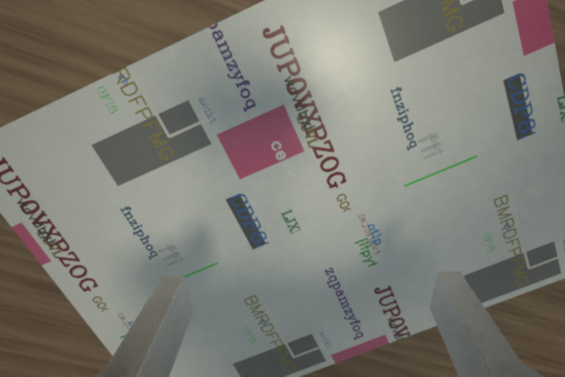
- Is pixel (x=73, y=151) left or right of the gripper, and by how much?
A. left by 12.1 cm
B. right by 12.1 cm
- A.
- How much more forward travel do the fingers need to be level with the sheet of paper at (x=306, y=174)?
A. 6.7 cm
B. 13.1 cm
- A.
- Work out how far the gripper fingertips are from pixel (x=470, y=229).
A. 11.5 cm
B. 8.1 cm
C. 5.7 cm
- A.
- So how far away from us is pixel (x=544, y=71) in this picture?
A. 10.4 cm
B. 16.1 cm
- B.
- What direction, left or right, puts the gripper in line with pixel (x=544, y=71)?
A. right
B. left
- A.
